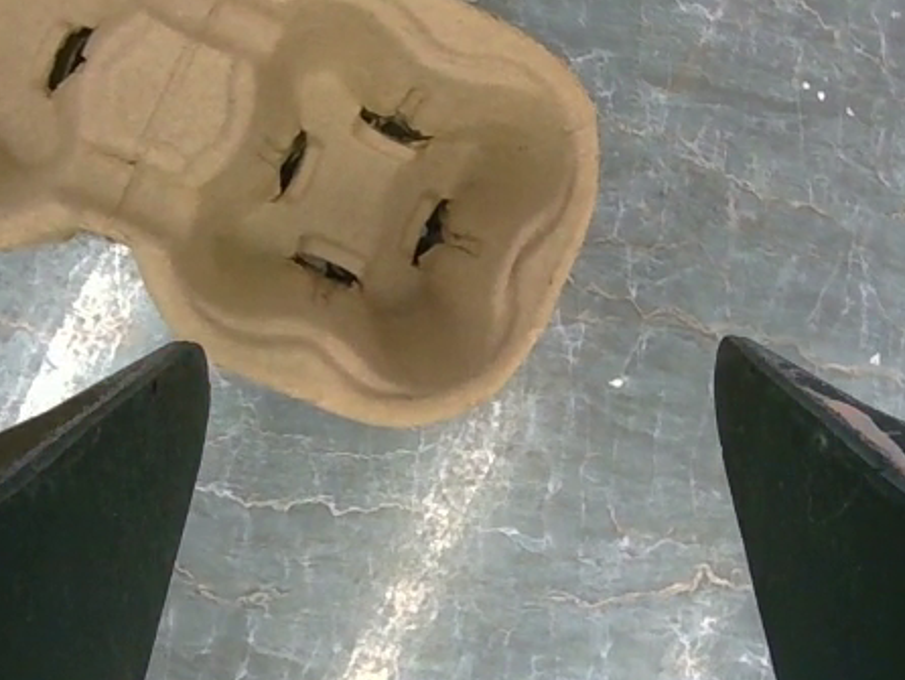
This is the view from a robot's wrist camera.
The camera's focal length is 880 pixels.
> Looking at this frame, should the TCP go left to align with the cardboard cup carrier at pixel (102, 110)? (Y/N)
Y
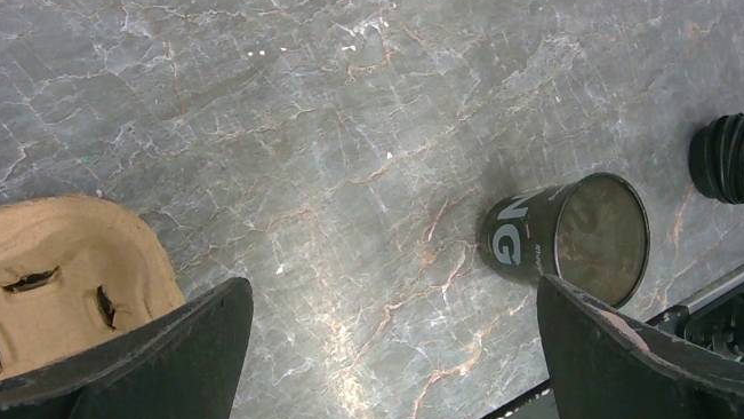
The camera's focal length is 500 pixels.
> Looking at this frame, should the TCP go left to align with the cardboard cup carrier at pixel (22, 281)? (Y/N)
Y
